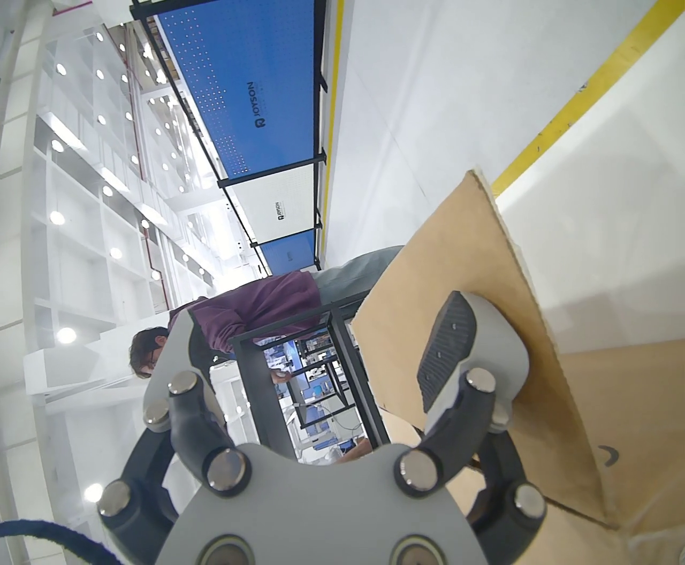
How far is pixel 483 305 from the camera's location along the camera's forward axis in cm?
9.1

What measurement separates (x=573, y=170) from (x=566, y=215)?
0.117 feet

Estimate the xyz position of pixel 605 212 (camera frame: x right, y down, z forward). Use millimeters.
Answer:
(190, -52, 161)

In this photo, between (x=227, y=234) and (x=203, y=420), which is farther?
(x=227, y=234)

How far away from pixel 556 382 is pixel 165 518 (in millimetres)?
116

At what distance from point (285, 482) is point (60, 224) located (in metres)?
4.777

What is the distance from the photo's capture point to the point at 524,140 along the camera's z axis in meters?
0.755

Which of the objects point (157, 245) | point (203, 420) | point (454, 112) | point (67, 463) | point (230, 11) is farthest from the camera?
point (157, 245)

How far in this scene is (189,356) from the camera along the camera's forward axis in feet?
0.289

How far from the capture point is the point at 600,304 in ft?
0.588

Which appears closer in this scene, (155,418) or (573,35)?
(155,418)

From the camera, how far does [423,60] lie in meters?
1.008

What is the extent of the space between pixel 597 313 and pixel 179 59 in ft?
6.879

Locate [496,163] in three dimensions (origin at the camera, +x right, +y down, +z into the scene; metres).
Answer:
(0.591, -0.437, 0.875)

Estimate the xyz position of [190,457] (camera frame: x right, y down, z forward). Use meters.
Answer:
(-0.033, 0.040, 0.061)

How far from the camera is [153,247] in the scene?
4653 mm

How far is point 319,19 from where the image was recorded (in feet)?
4.724

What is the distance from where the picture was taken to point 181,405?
7.0 centimetres

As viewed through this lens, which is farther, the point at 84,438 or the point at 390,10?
the point at 84,438

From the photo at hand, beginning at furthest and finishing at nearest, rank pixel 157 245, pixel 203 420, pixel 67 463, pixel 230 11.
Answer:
1. pixel 157 245
2. pixel 67 463
3. pixel 230 11
4. pixel 203 420

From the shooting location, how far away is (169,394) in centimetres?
7.5

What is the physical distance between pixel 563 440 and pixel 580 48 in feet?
3.070

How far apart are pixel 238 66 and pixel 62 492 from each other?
4.315 meters
